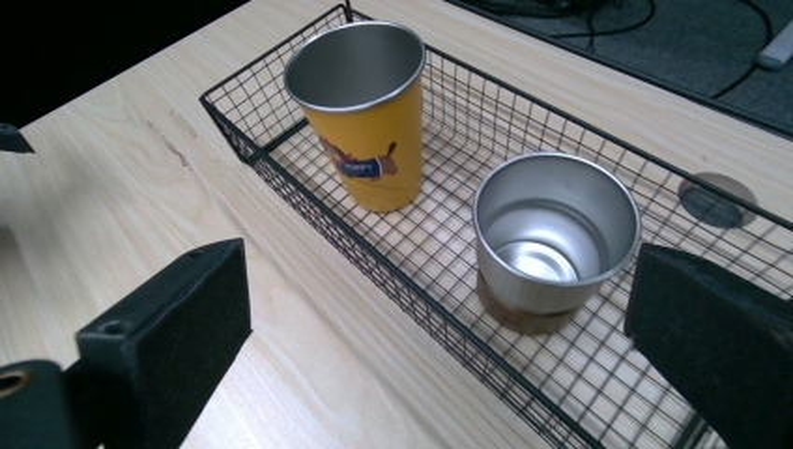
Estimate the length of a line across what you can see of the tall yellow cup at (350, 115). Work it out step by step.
Real size ≈ 7.0 cm
Edges: (306, 114), (422, 118)
Size in pixels = sqrt((422 - 306)^2 + (118 - 114)^2) = 116 px
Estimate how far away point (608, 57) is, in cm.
134.4
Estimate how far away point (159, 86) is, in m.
0.443
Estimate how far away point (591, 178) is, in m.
0.214
